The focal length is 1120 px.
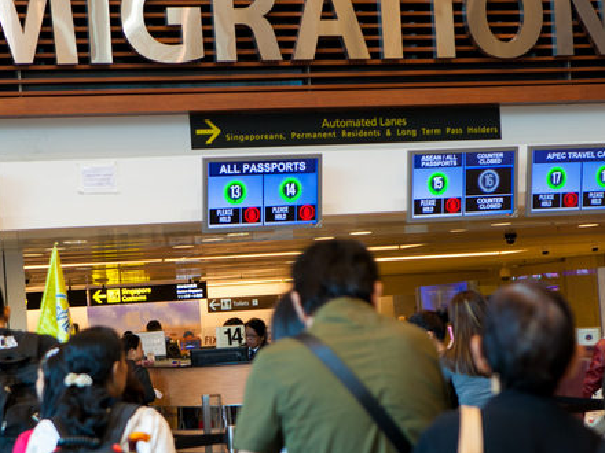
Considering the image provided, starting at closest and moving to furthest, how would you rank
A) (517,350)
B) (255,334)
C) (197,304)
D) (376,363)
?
(517,350)
(376,363)
(255,334)
(197,304)

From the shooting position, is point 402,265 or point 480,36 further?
point 402,265

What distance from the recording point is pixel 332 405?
8.15 ft

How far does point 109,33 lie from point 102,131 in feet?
2.36

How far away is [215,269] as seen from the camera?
18062 mm

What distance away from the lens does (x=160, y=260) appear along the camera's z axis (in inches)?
574

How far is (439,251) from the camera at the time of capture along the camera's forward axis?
18.1 m

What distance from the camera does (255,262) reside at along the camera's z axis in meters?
17.0

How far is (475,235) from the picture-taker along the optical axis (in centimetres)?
1459

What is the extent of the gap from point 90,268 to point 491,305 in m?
13.8

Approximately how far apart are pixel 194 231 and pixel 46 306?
354 centimetres

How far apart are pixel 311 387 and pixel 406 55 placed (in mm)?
6755

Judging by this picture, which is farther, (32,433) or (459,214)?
(459,214)

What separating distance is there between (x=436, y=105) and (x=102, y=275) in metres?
9.47

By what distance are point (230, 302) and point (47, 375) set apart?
699 inches

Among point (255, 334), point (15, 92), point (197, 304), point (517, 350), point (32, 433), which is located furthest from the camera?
point (197, 304)

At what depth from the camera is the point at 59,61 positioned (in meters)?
8.14

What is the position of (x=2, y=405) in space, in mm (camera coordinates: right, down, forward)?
(-1054, 630, 3862)

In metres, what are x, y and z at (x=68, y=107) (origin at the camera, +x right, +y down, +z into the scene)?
(-1.71, -0.87, 8.08)

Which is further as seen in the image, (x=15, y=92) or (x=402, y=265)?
(x=402, y=265)

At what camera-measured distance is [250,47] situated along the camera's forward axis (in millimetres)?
8710

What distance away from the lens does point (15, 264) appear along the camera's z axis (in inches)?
366

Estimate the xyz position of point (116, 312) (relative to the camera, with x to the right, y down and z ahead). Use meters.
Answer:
(-3.23, 1.49, 19.23)
